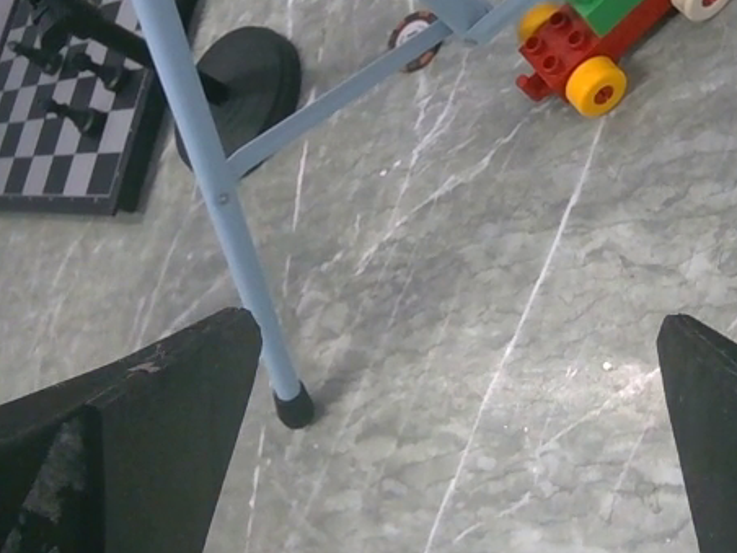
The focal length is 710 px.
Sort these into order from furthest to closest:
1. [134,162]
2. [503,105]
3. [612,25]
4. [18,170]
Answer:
[18,170] > [134,162] > [503,105] > [612,25]

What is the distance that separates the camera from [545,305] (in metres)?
0.327

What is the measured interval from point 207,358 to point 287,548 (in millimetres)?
298

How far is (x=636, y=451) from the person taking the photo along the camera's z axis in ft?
0.933

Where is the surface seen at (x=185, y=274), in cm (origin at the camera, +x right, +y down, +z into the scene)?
(-12.4, -0.2, 51.7)

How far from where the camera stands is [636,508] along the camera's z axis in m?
0.280

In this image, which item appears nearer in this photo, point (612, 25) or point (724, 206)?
point (724, 206)

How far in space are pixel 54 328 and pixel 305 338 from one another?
28.5cm

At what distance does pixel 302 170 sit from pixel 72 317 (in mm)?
251

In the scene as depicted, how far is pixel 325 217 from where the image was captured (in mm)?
440

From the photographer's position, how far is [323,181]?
44.7cm

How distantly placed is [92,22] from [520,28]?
24.5cm

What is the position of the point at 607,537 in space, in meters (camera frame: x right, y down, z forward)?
(0.098, 0.108, 0.285)

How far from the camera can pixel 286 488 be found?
0.409 m

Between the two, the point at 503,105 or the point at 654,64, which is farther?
the point at 503,105

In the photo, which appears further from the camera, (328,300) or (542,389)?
(328,300)

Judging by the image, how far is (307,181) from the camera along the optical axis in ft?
1.503

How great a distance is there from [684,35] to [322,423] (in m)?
0.275

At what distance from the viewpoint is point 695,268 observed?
0.284 meters

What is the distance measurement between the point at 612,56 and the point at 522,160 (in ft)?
0.224

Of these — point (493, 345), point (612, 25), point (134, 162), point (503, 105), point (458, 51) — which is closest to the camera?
point (612, 25)

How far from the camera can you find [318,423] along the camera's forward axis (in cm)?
40.4

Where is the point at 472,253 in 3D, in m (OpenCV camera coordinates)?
(0.054, -0.012, 0.362)
